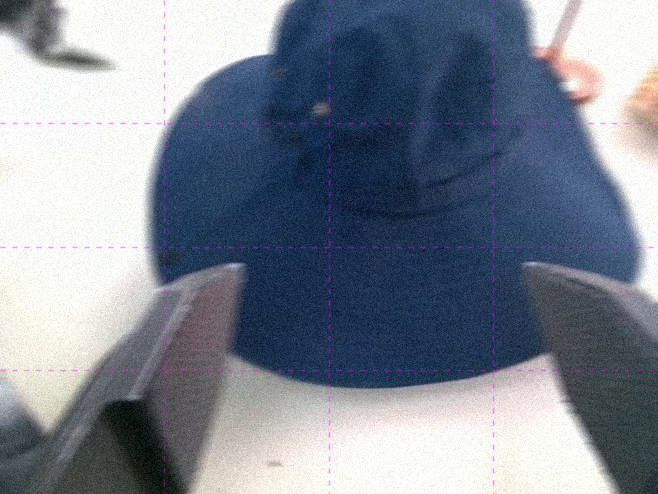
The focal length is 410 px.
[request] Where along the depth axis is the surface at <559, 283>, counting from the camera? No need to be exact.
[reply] 0.09 meters
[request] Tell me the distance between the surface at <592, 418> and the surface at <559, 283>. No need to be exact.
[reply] 0.03 meters
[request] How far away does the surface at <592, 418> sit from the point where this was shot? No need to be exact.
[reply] 0.07 meters
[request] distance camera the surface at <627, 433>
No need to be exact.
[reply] 0.07 meters
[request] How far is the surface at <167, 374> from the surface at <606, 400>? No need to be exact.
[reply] 0.07 meters
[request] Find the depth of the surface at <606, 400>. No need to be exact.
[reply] 0.07 meters
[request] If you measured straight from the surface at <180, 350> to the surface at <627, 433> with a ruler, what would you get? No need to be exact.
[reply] 0.07 meters
